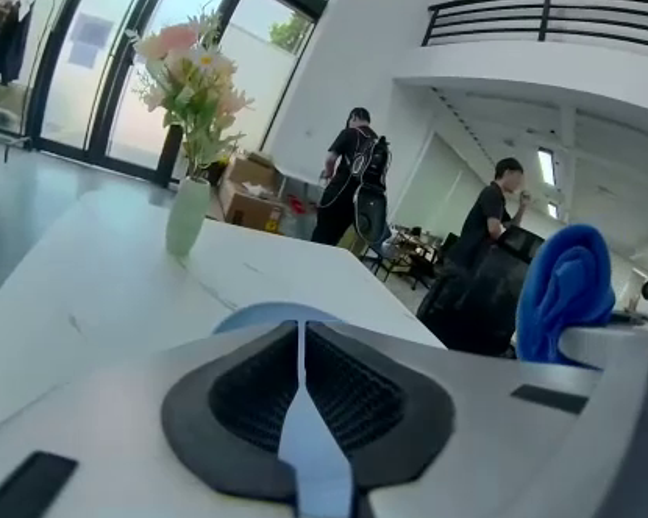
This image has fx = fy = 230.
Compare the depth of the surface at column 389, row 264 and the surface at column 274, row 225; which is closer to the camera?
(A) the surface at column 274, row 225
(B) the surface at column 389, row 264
(A)
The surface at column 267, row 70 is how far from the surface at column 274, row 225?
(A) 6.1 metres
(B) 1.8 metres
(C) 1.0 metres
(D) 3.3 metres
(B)
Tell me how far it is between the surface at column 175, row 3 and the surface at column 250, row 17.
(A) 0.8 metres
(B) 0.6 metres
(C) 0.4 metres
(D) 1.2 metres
(A)
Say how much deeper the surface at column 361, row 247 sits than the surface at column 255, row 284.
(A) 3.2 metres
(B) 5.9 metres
(A)
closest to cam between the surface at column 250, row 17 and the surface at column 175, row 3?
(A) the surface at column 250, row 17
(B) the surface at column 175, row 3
(B)
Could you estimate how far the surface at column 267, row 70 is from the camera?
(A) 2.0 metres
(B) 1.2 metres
(A)
